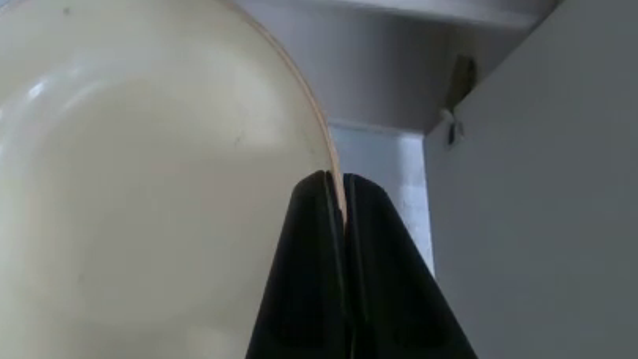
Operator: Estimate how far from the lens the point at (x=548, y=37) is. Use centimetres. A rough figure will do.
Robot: approximately 37 cm
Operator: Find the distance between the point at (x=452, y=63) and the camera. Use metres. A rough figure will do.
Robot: approximately 0.63 m
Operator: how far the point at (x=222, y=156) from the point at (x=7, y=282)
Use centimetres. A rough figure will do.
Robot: approximately 8 cm
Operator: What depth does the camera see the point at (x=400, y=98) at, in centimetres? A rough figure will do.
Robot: approximately 65 cm
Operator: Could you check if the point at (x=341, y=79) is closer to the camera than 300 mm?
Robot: no
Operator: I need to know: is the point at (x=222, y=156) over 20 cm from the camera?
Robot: no
